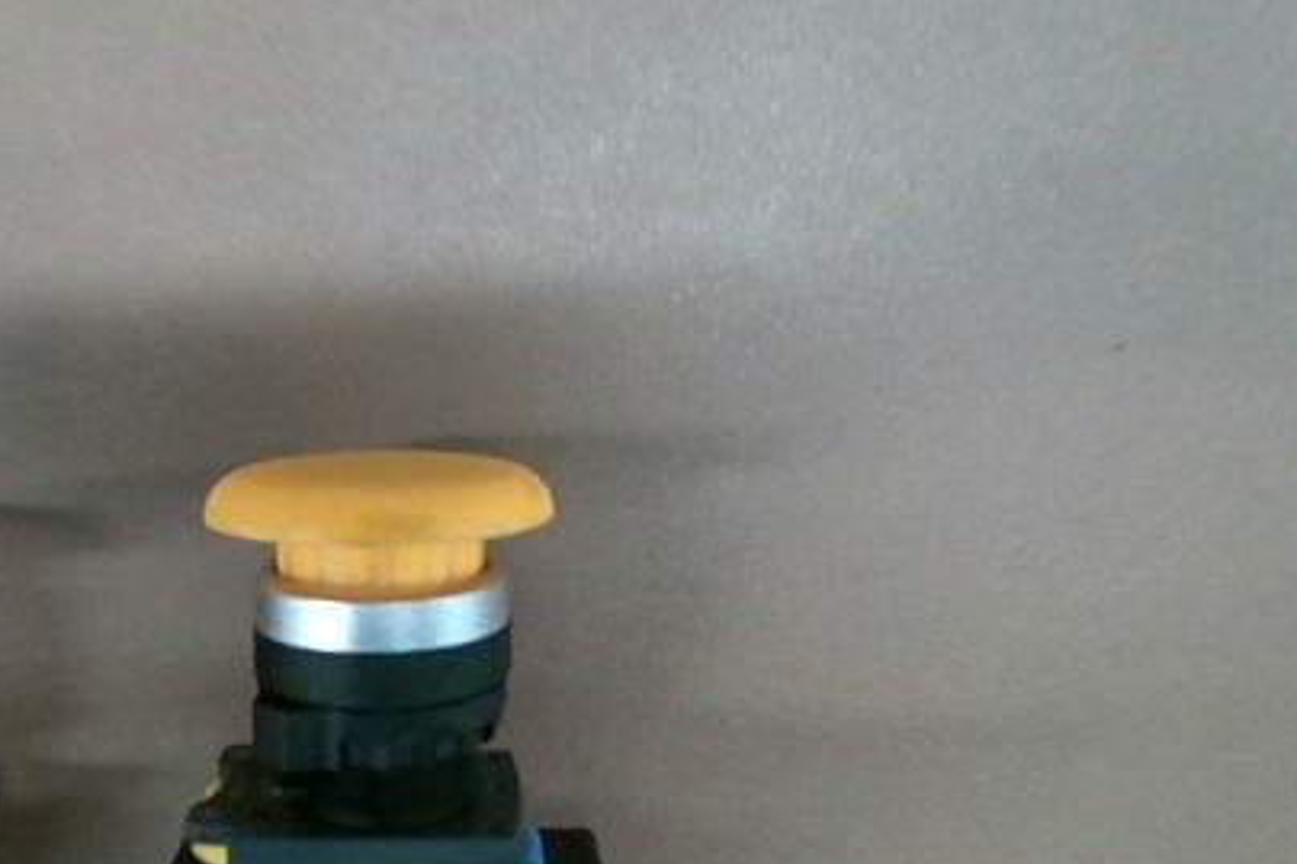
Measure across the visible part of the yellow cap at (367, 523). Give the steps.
Real size ≈ 3.8 cm
Endpoints: (207, 523), (544, 523)
Size in the image = 544 - 207 = 337 px
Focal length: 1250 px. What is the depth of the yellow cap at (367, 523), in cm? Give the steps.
Distance = focal length × real size / size in the image = 1250 × 3.8 / 337 = 14.1 cm
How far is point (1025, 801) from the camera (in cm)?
17.8
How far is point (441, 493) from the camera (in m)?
0.137
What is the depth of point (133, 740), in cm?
17.6
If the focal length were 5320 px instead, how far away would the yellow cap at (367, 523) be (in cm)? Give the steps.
Distance = focal length × real size / size in the image = 5320 × 3.8 / 337 = 60.0 cm
